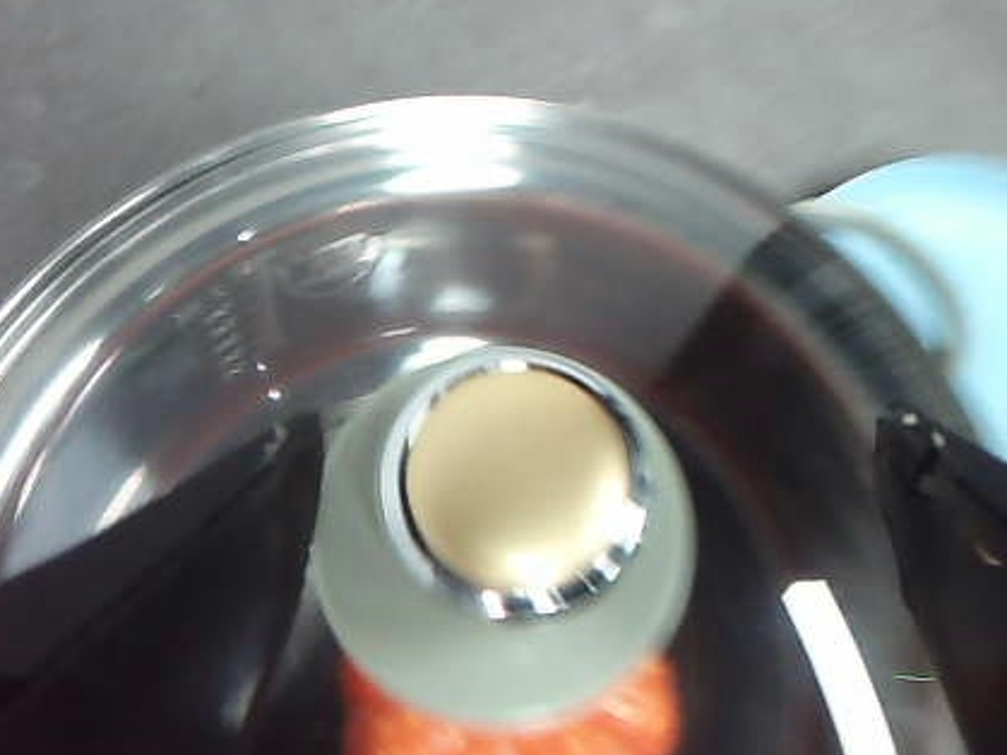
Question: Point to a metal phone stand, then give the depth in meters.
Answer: not in the image

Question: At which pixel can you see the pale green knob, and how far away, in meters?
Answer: <510, 522>, 0.181 meters

